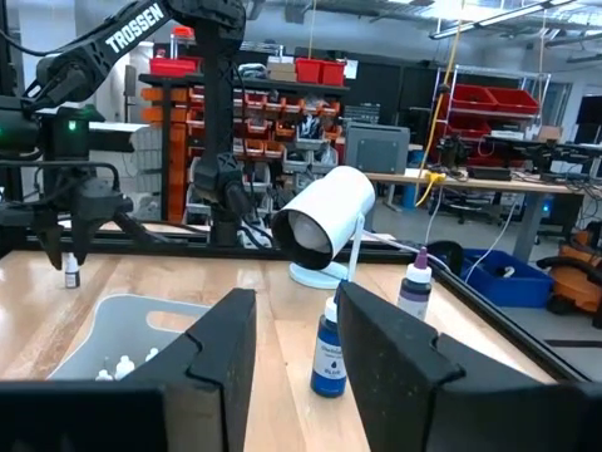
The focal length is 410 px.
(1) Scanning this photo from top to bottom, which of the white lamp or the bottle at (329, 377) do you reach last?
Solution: the bottle
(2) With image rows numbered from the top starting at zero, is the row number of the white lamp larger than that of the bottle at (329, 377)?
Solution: no
